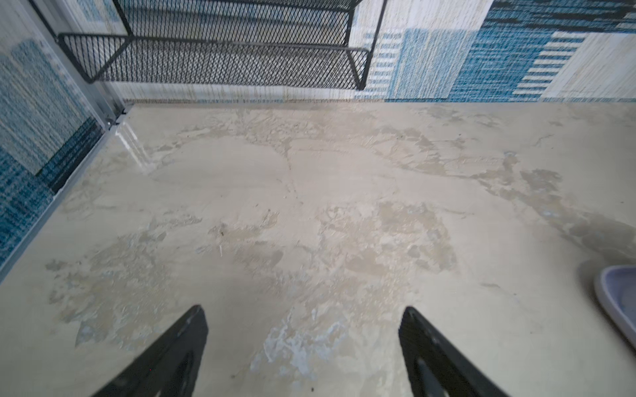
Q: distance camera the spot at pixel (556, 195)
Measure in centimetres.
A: 28.5
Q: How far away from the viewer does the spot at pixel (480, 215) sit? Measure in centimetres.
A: 26.1
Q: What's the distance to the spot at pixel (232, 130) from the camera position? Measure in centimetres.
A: 34.1
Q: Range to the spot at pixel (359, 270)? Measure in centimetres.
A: 21.4
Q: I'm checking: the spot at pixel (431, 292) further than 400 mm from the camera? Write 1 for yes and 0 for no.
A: 0
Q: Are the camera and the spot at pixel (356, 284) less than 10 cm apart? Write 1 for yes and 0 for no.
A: 0
